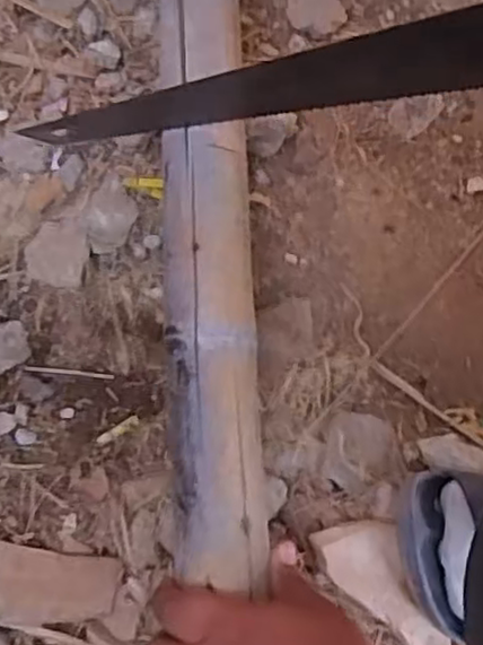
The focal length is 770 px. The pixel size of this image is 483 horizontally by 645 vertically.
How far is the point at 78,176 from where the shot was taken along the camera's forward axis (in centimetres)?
64.2

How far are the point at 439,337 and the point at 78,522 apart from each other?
31.1 centimetres

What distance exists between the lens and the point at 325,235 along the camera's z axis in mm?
629

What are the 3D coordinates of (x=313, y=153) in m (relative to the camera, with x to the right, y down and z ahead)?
(0.061, -0.145, 0.642)

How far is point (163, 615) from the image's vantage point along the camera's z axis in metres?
0.48

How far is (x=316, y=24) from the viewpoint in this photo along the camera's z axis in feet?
2.10

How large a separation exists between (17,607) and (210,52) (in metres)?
0.42

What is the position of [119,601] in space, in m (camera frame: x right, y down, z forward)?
(-0.086, 0.196, 0.591)

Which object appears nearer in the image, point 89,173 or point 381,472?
point 381,472

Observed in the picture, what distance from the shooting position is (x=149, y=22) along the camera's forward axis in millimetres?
659

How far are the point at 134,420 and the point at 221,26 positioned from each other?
0.31 m

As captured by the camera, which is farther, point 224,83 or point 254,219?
point 254,219

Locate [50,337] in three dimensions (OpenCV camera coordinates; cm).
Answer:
(-15.5, 0.9, 65.0)

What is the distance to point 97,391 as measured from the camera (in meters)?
0.64

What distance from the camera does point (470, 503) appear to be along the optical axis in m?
0.53

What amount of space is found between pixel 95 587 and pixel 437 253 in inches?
14.38

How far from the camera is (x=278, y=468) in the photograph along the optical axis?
592mm

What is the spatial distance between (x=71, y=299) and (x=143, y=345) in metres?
0.07

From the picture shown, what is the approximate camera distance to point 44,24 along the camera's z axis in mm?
666

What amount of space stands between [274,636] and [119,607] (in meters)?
0.19

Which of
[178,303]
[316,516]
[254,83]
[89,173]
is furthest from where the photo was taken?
[89,173]

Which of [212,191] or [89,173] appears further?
[89,173]

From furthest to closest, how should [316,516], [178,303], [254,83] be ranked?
[316,516] → [178,303] → [254,83]
